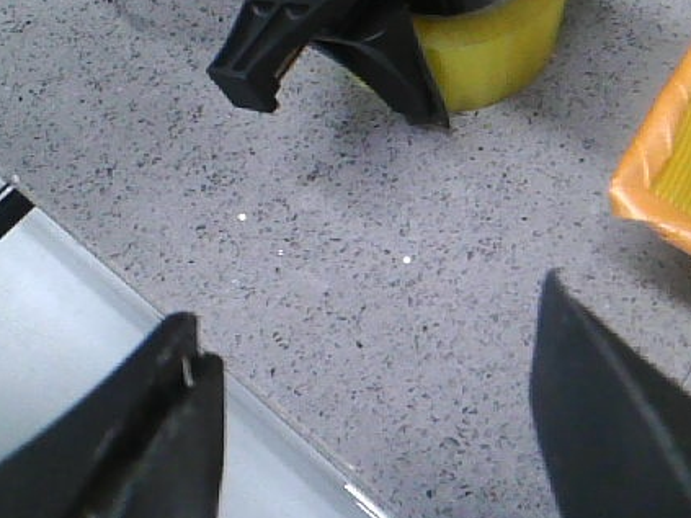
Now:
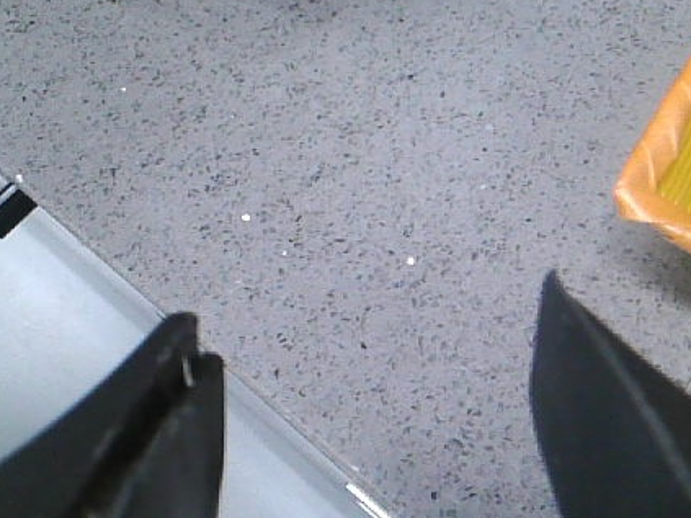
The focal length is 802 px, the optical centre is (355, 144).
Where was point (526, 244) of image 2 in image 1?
[522, 242]
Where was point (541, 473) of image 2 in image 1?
[537, 471]
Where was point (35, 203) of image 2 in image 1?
[32, 203]
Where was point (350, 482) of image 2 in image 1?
[347, 481]
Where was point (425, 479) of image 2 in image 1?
[421, 477]
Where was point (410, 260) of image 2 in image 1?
[406, 259]
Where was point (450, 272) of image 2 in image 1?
[445, 270]
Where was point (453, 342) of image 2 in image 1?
[449, 341]
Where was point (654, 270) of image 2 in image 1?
[649, 268]
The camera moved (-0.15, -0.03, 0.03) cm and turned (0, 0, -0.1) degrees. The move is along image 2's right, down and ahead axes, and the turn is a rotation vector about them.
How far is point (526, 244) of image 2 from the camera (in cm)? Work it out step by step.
In image 1: (522, 242)
Lens distortion: small
With the camera's turn undone = (522, 242) rotated by (0, 0, 0.1) degrees = (522, 242)
Parallax in x = 522 - 526 = -4 px, too small to triangulate
Depth by eye ≈ 32.7 cm
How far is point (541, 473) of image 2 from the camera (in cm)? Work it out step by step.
In image 1: (537, 471)
Lens distortion: small
With the camera's turn undone = (537, 471) rotated by (0, 0, 0.1) degrees = (536, 471)
Parallax in x = 536 - 541 = -5 px, too small to triangulate
Depth by eye ≈ 28.4 cm
